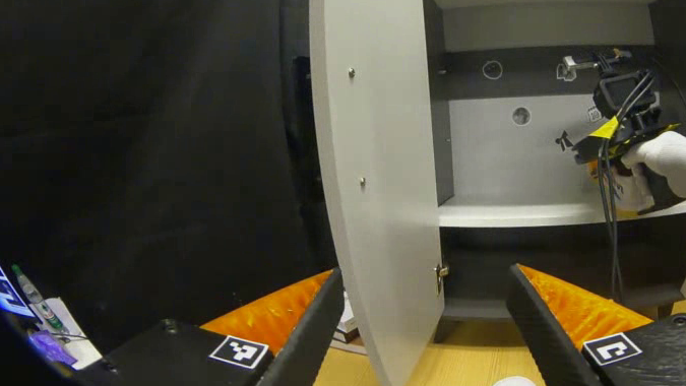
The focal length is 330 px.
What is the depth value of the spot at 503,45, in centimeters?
In camera coordinates, the spot at 503,45 has a depth of 54.7 cm.
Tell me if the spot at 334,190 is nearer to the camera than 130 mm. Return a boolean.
false
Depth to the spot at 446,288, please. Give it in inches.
The spot at 446,288 is at a depth of 22.3 in.
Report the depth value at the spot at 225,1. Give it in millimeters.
Relative to the camera, the spot at 225,1 sits at a depth of 772 mm.
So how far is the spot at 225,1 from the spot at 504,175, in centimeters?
The estimated distance from the spot at 504,175 to the spot at 225,1 is 94.8 cm.
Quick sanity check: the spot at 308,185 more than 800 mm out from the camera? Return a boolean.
true
